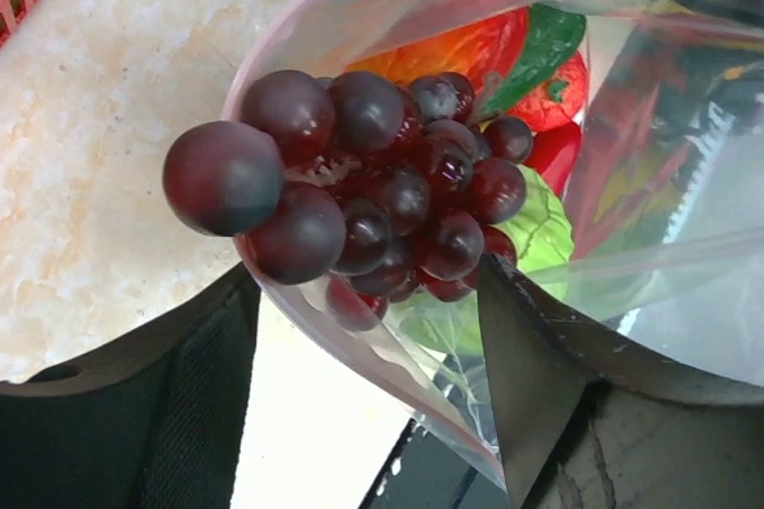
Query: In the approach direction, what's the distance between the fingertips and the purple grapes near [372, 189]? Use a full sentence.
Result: The forward distance from the fingertips along the tool axis to the purple grapes near [372, 189] is 1.0 cm.
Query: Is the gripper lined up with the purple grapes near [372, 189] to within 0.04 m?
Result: Yes
